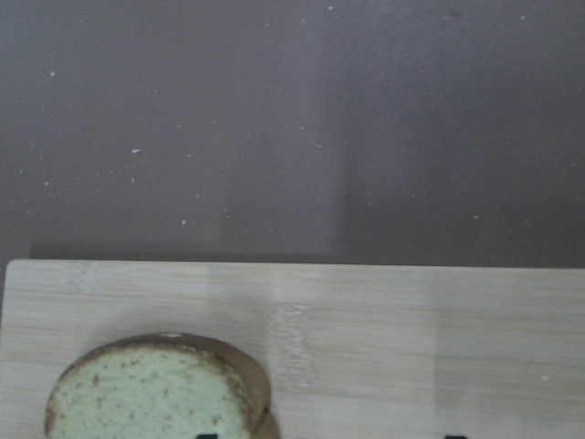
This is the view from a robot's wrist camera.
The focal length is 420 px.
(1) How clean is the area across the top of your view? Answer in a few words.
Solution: Dotted with small pale specks
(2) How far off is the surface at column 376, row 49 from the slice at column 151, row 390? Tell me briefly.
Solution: Best guess: 7.5 inches.
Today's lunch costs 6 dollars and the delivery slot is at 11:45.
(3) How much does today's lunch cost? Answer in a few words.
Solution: 6 dollars
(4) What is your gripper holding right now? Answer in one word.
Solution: Nothing
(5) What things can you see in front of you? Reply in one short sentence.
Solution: I can see sliced bread on a light wooden board, set on a dark surface.
